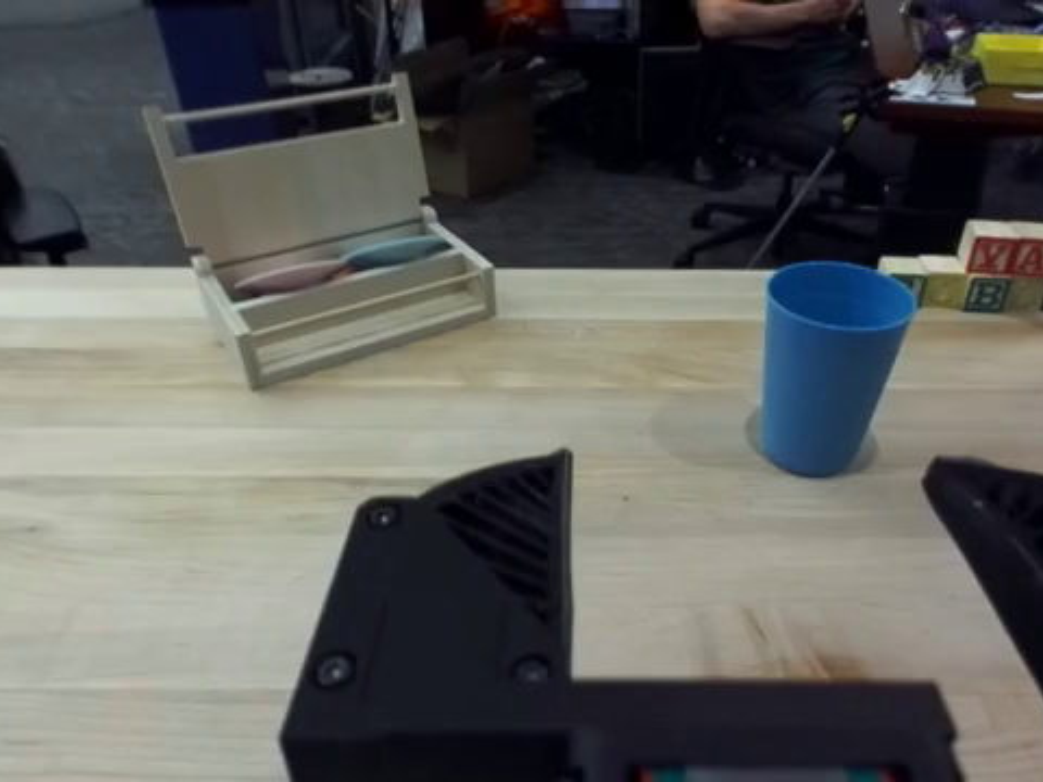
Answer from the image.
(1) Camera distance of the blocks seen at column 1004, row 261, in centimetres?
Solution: 58.7 centimetres
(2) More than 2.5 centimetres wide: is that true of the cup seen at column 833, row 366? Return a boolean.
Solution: true
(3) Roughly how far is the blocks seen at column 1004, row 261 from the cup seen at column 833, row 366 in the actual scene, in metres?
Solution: 0.282 metres
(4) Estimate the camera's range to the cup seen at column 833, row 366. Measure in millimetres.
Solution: 396 millimetres
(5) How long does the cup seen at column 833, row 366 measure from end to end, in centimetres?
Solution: 12.0 centimetres
